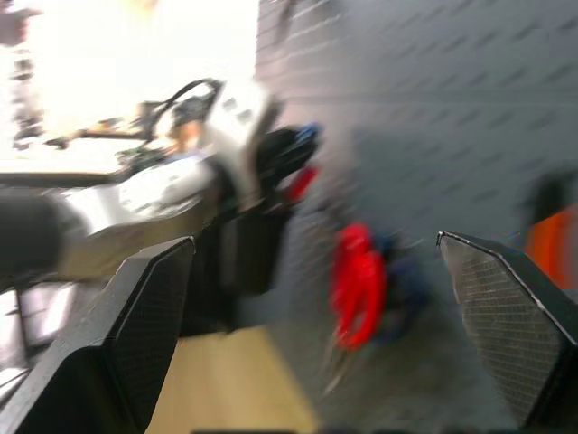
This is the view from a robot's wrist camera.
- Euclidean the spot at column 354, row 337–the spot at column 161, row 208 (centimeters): 17
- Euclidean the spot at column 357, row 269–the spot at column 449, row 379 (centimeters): 10
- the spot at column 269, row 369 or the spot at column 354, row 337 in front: spot at column 354, row 337
